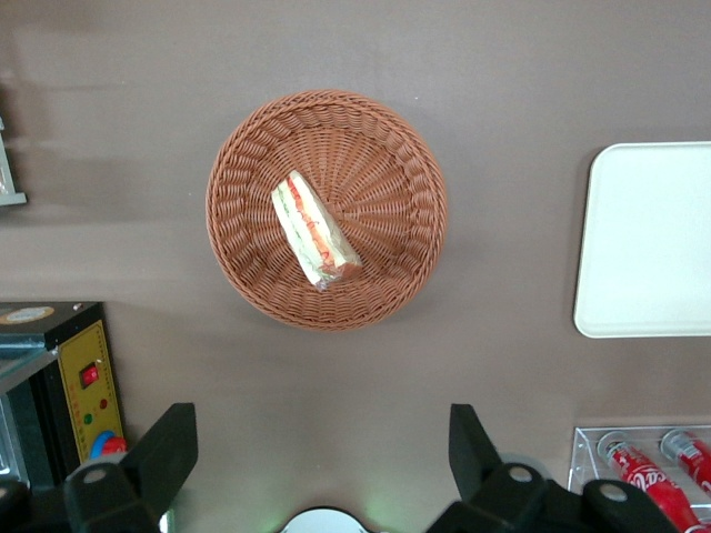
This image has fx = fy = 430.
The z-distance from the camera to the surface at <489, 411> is 65.4 centimeters.
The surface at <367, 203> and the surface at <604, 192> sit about 31.3 centimeters from each other.
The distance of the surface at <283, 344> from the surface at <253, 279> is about 11.9 centimeters.
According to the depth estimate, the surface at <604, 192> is 56.3 centimeters from the camera.
